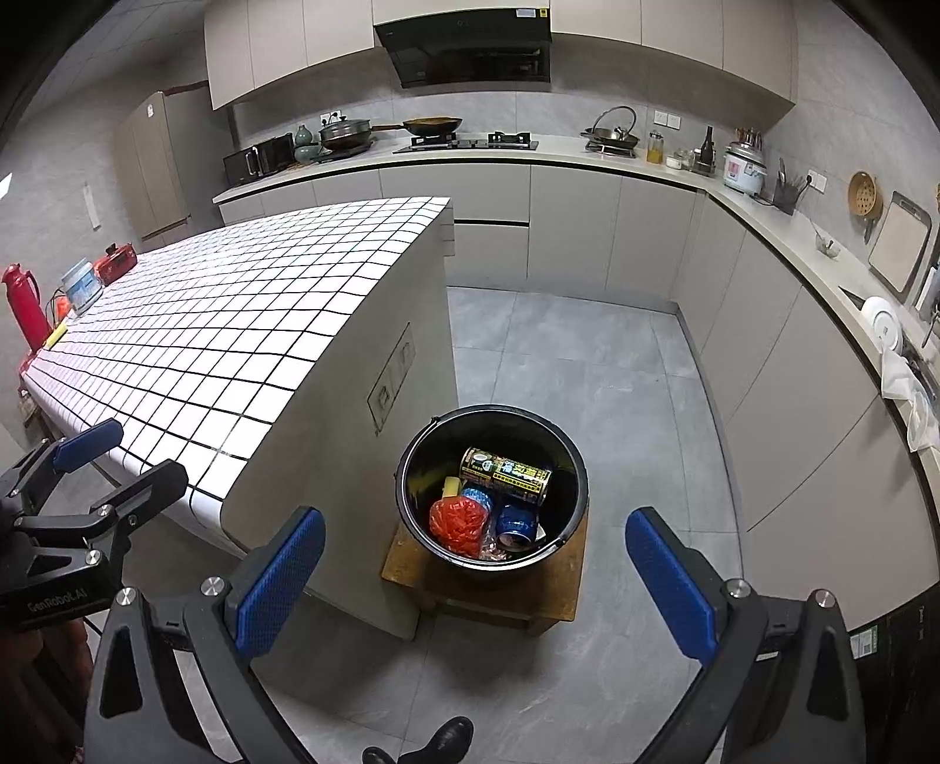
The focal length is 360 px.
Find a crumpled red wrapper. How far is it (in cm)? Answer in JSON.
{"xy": [457, 525], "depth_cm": 48.8}
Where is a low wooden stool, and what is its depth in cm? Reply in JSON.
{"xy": [552, 593], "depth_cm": 55.7}
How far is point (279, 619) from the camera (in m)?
0.074
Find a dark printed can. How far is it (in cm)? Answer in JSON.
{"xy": [507, 472], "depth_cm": 50.8}
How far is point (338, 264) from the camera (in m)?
0.440
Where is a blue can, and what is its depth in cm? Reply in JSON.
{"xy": [516, 523], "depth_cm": 50.6}
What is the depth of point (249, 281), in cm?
44.3
